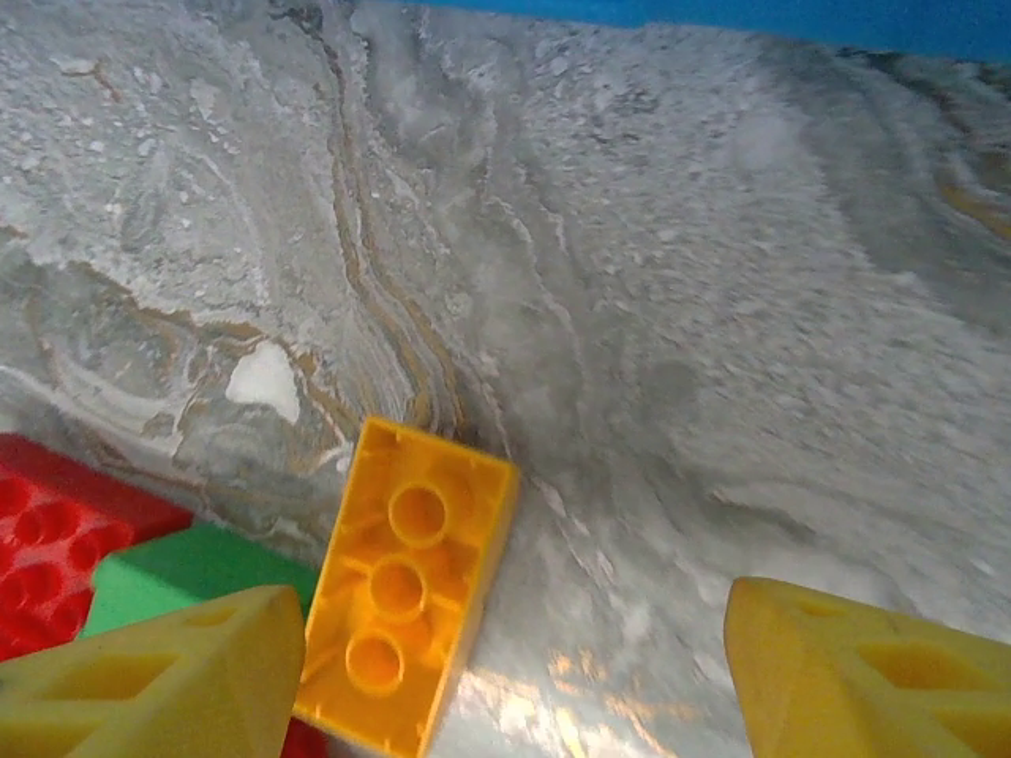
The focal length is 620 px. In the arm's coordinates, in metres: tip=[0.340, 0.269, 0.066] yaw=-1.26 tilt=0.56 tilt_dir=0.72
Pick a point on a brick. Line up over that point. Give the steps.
Brick: at (411, 585)
Going straight down, the gripper lands at: (562, 551)
Gap right in the image ≈ -0.029 m
Gap up in the image ≈ -0.004 m
Image right, in the arm's axes = (cos(yaw), sin(yaw)) = (cos(-1.26), sin(-1.26)) = (0.306, -0.952)
Image up, in the arm's axes = (-sin(yaw), cos(yaw)) = (0.952, 0.306)
Move = gap right × image right + gap up × image up = -0.029 × (0.306, -0.952) + (-0.004) × (0.952, 0.306) = (-0.013, 0.026) m
New position = tip + move = (0.340, 0.269) + (-0.013, 0.026) = (0.327, 0.295) m
Distance to move = √((-0.013)² + 0.026²) = 0.029 m
Lined up to begin with (within 0.02 m)? 0.029 ≥ 0.02, so no
